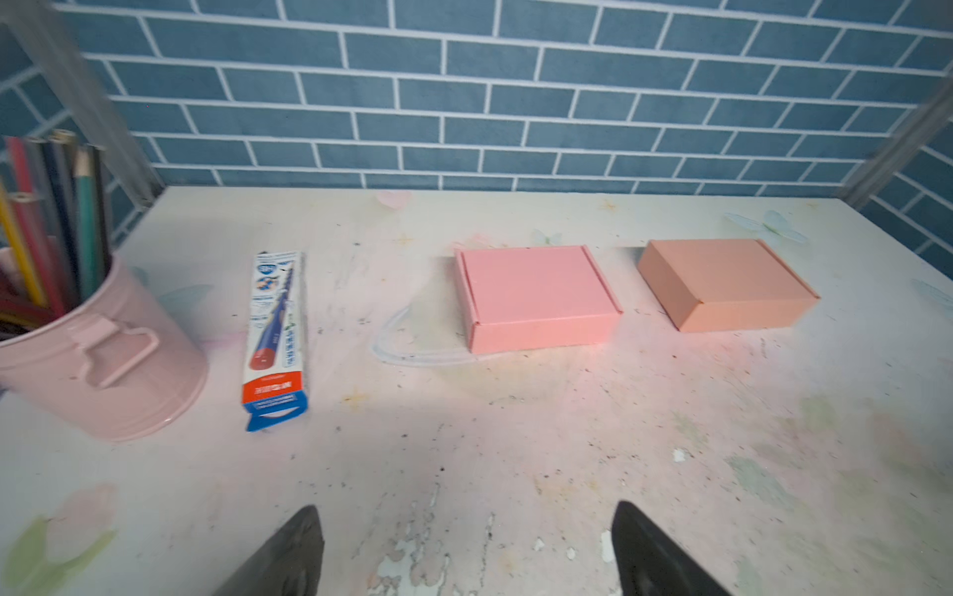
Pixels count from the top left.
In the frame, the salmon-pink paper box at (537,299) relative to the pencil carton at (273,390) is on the right.
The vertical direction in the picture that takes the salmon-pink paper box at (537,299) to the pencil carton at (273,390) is down.
